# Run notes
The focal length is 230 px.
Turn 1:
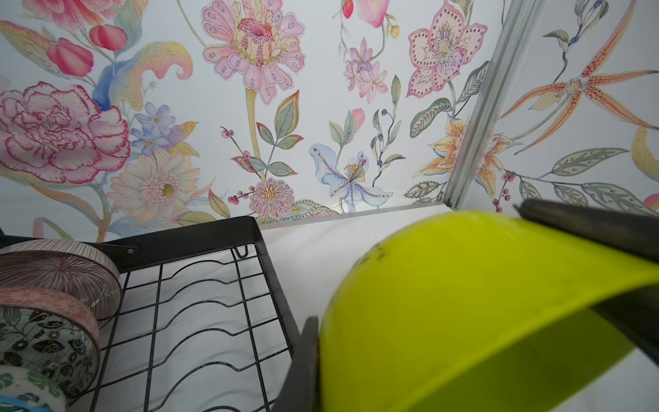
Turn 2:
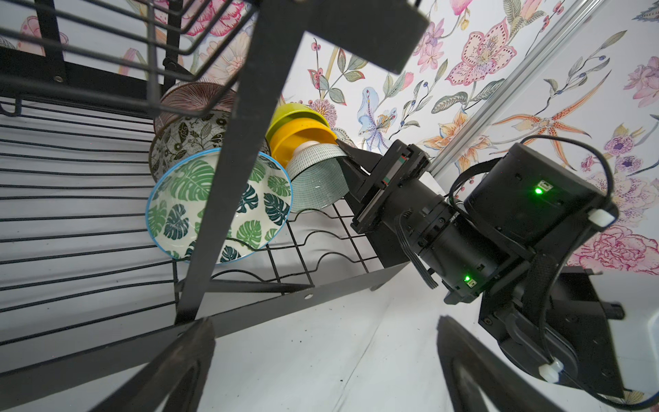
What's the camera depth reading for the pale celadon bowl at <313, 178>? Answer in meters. 0.332 m
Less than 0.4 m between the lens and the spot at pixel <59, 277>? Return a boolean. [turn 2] true
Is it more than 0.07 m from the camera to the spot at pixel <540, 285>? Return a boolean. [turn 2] true
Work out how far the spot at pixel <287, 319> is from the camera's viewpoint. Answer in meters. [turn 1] 0.233 m
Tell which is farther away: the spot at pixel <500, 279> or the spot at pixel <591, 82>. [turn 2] the spot at pixel <591, 82>
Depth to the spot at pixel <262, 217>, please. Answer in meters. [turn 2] 0.263 m
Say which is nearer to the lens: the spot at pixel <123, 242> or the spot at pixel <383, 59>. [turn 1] the spot at pixel <123, 242>
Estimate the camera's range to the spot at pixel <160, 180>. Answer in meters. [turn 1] 0.393 m
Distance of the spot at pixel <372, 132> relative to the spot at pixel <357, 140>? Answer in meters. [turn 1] 0.035 m
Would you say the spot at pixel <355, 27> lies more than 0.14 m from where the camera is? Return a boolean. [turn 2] false
